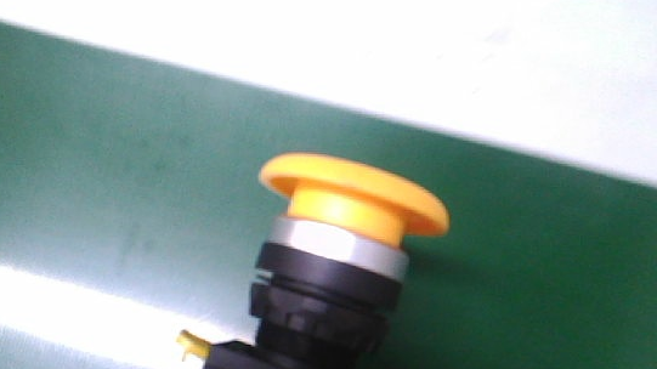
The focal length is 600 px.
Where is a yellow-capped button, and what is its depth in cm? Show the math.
Pixel: (372, 202)
Opposite edges: (262, 171), (448, 225)
Apparent size = √((448 - 262)² + (225 - 171)²) = 194 px
Real size ≈ 3.9 cm
Depth = focal length · real size / apparent size = 600 · 3.9 / 194 = 12.1 cm
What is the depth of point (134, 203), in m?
0.168
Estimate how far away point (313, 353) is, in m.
0.109
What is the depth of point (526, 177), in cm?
16.5
